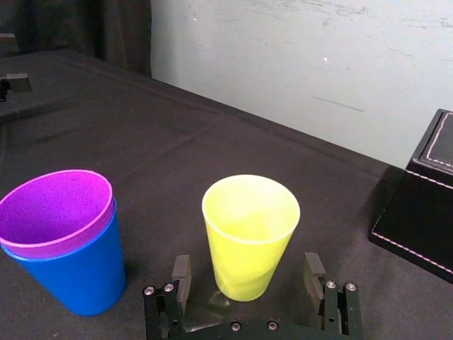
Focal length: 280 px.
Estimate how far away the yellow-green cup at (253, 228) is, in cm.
21.2
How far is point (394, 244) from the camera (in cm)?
24.9
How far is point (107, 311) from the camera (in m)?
0.205
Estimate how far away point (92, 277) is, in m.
0.171
